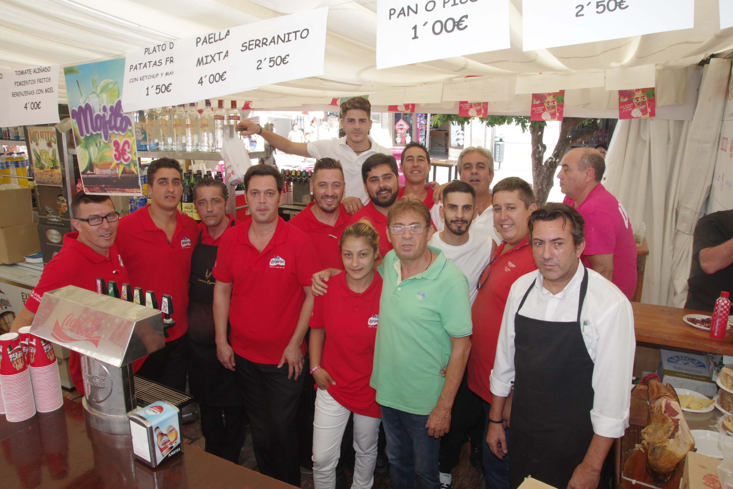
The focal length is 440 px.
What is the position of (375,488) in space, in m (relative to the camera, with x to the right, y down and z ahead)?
(0.06, 1.54, 2.79)

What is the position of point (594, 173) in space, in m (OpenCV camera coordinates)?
(1.54, -0.48, 2.97)

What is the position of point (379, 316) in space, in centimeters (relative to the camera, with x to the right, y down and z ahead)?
(6, 35, 216)

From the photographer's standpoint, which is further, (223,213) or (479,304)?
(223,213)

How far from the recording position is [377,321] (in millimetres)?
2201

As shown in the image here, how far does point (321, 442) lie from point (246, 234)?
120cm

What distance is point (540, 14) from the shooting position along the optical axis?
1128 mm

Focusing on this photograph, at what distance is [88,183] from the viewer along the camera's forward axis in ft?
8.62

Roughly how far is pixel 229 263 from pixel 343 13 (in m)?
1.45

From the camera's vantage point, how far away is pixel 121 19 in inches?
74.2

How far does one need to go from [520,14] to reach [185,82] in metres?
1.45

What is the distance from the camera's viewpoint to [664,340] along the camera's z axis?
236cm

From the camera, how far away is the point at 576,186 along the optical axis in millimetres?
3045

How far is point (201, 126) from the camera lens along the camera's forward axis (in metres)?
3.35

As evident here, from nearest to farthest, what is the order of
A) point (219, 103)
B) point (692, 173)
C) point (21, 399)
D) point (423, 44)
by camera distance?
point (423, 44), point (21, 399), point (692, 173), point (219, 103)

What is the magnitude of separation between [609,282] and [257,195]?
1791 millimetres

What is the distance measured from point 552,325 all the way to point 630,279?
157 centimetres

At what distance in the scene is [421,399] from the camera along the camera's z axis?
2.08 m

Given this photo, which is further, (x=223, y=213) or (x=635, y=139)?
(x=635, y=139)

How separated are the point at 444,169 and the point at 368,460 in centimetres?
1279

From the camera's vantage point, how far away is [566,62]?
2.85 metres

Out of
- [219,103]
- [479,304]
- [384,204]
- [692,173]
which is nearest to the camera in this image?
[479,304]

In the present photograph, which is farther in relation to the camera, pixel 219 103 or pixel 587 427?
pixel 219 103
